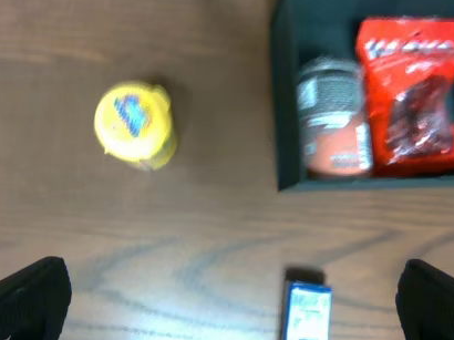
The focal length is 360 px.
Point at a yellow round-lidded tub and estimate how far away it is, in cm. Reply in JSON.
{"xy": [133, 113], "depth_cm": 26.6}
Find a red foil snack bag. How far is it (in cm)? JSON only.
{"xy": [411, 50], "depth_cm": 34.9}
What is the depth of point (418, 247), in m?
0.352
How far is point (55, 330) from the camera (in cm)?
9.1
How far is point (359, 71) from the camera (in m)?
0.315
